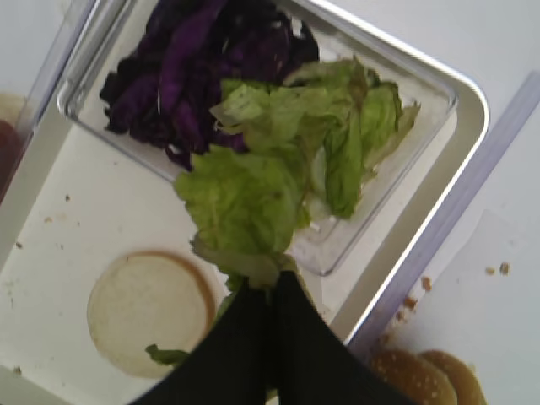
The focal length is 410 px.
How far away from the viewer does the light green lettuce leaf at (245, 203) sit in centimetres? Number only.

10.9

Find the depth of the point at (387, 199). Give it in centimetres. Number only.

28.6

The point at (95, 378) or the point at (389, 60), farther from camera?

point at (95, 378)

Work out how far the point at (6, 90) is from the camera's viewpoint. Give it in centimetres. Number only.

29.4

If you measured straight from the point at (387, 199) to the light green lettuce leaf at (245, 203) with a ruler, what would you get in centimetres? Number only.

19.7

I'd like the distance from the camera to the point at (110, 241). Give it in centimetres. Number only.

30.6

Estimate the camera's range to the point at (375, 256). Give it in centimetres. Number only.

28.9

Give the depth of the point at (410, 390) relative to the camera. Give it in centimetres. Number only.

22.3

